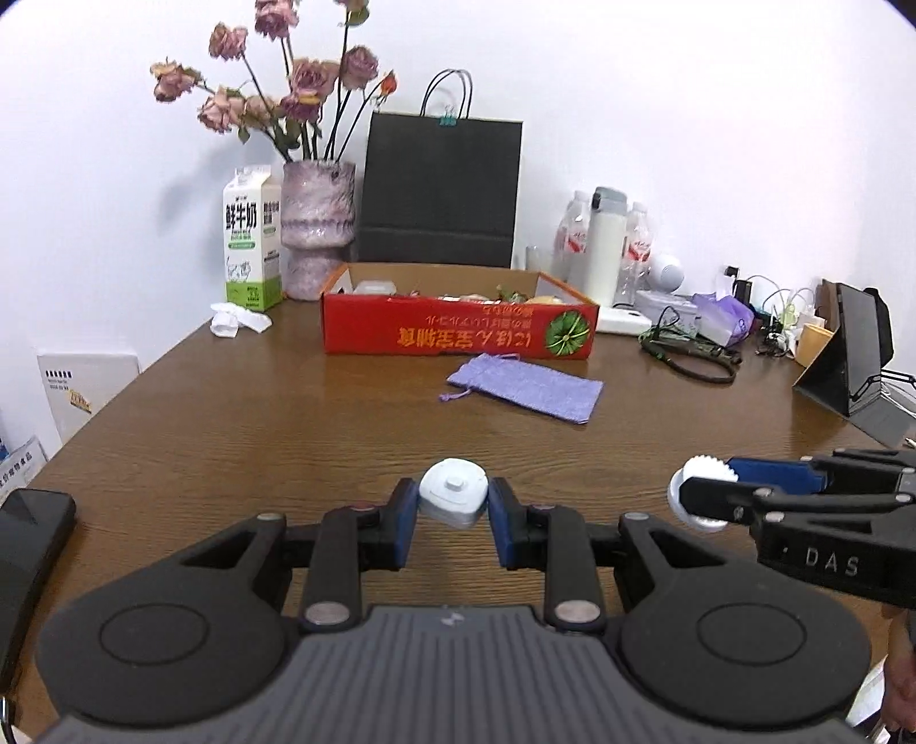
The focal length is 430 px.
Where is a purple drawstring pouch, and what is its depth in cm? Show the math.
Pixel: (530, 394)
Endpoints: (459, 368), (595, 405)
Apparent span = sqrt((595 - 459)^2 + (405 - 368)^2) = 141 px
Physical span ≈ 14.2 cm
Distance = focal length * physical span / apparent span = 430 * 14.2 / 141 = 43.3 cm
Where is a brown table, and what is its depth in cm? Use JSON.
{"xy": [241, 412], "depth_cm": 34.3}
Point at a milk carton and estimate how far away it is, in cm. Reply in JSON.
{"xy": [250, 241], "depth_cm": 57.1}
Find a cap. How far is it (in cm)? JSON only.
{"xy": [710, 471], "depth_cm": 18.3}
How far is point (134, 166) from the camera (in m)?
0.631
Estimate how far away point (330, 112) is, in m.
0.598
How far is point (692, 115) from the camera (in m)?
0.675
